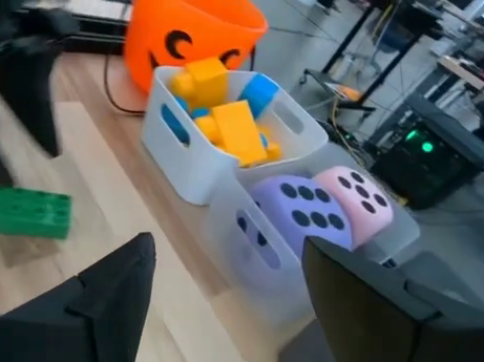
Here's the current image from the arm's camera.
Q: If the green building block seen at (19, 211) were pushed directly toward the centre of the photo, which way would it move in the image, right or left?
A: right
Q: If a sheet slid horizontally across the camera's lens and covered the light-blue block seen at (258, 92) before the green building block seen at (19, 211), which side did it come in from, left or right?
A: right
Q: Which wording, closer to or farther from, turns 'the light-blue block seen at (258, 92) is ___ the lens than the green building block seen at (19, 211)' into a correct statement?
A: farther from
